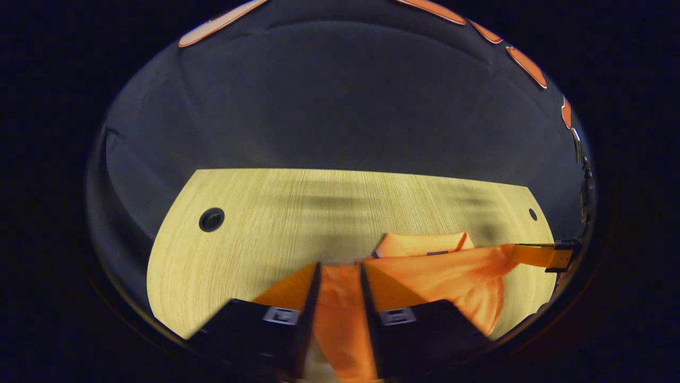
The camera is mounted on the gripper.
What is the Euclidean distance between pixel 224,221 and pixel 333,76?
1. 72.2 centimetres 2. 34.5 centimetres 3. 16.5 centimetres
2

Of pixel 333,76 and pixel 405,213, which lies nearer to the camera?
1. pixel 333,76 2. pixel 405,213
1

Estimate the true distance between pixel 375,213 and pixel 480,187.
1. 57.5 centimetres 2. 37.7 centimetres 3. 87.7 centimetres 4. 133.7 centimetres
2

